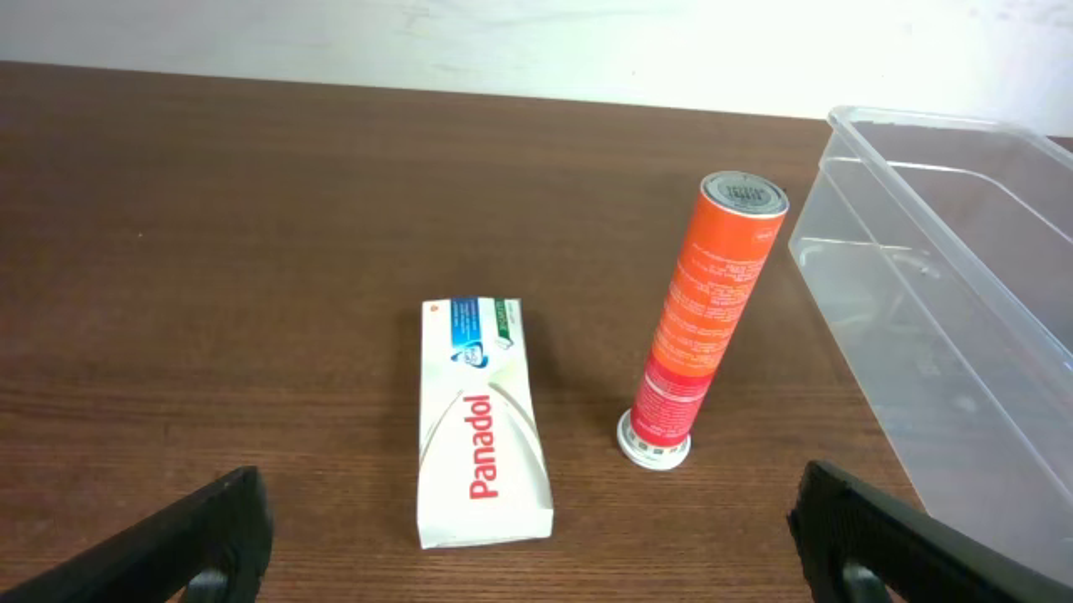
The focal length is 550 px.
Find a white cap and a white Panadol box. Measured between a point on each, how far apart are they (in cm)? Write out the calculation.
White cap: pixel (658, 458), depth ≈ 24.7 cm
White Panadol box: pixel (482, 471), depth ≈ 21.1 cm
Gap in the image plane ≈ 7.6 cm
Depth gap = 24.7 - 21.1 = 3.6 cm
Straight-line distance = √(gap in the image plane² + depth gap²) = √(7.6² + 3.6²) = 8.4 cm
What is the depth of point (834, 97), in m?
0.576
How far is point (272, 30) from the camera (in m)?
0.516
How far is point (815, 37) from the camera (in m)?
0.533
